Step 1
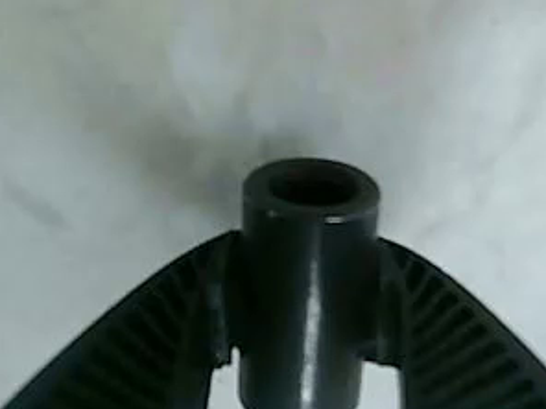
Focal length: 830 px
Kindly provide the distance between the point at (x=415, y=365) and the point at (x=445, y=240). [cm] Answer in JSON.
{"value_cm": 3.8}
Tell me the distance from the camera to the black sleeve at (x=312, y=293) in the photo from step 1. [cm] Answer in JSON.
{"value_cm": 11.7}
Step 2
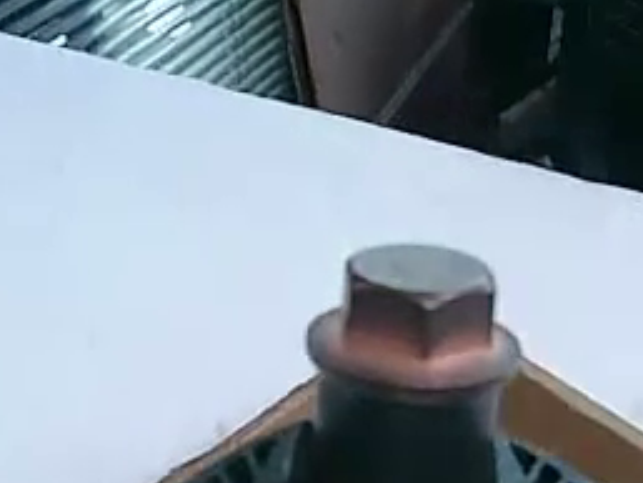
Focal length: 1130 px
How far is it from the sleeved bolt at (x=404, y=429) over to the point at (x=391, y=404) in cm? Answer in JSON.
{"value_cm": 0.3}
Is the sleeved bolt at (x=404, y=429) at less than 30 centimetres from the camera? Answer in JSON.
{"value": true}
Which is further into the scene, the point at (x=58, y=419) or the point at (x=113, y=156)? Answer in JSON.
{"value": "point at (x=113, y=156)"}
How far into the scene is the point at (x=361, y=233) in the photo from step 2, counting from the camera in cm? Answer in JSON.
{"value_cm": 44.4}
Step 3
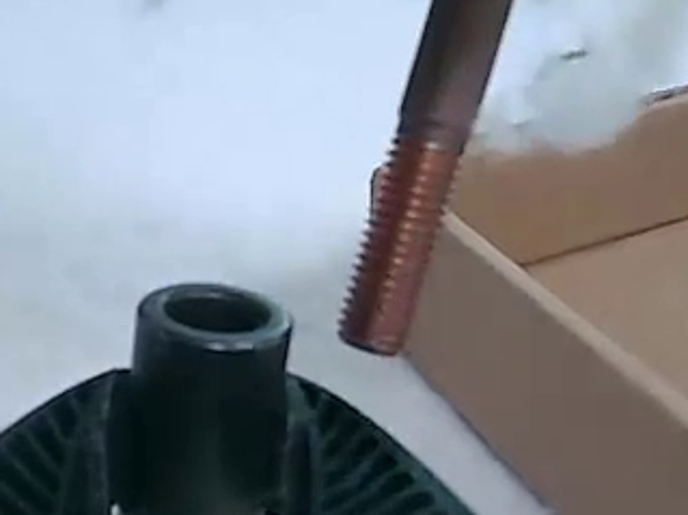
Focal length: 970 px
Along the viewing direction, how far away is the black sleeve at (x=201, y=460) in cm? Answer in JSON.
{"value_cm": 11.1}
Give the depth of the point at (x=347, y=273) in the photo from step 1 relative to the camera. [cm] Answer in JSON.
{"value_cm": 11.7}
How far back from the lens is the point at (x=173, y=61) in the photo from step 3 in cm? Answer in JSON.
{"value_cm": 36.6}
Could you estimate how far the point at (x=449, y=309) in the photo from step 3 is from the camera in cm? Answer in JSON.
{"value_cm": 20.2}
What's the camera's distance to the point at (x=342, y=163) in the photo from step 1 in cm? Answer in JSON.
{"value_cm": 12.7}
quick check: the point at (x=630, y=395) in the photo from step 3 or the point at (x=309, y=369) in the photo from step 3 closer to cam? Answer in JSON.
{"value": "point at (x=630, y=395) in the photo from step 3"}
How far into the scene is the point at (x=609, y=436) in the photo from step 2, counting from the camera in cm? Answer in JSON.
{"value_cm": 29.7}
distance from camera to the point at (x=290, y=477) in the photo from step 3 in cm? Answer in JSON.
{"value_cm": 11.3}
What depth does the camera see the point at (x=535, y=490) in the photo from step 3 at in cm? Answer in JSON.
{"value_cm": 19.5}
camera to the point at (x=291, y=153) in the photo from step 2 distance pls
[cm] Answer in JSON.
{"value_cm": 49.2}
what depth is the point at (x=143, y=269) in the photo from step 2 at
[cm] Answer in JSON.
{"value_cm": 43.2}
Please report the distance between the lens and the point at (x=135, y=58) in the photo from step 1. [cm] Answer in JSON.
{"value_cm": 12.6}
